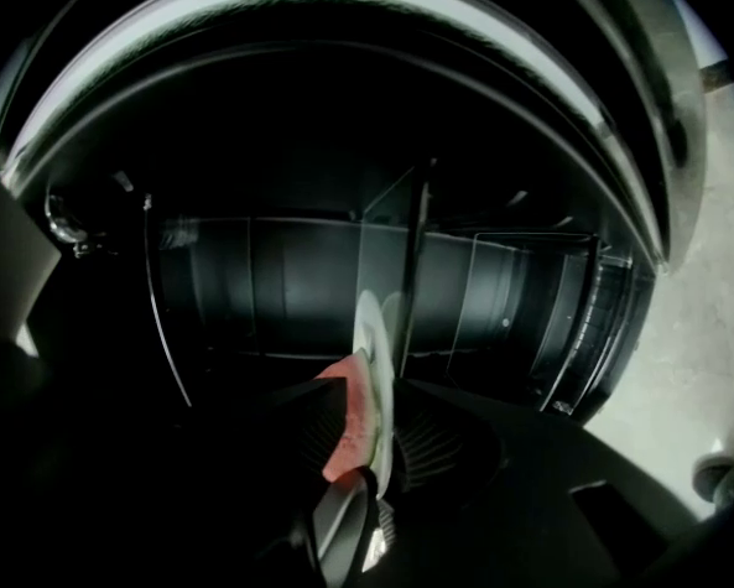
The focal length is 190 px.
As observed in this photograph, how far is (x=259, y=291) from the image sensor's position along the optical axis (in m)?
0.33

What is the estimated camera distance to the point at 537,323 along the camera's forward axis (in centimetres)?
35.3

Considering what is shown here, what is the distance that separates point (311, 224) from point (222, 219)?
6.64 inches

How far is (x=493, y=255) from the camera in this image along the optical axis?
0.38 meters

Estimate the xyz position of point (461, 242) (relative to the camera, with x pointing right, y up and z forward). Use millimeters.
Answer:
(195, 107, 354)

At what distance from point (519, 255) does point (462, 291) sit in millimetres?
196

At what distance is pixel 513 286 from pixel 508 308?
6.1cm

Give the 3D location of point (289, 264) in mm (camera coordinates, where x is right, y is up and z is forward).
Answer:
(-142, 54, 324)

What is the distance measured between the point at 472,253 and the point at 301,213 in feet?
1.15

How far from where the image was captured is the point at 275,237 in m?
0.30

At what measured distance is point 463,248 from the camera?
35.9 cm

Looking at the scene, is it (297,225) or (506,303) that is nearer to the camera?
(297,225)

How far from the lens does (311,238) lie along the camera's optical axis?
317 millimetres

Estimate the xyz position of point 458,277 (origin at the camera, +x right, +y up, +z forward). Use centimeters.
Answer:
(19.6, 3.4, 37.5)

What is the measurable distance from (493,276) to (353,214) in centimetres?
35.0

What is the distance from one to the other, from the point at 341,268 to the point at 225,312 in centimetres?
25.4

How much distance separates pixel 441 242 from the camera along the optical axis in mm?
348

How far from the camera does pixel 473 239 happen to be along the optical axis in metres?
0.36

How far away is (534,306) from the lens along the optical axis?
1.205ft
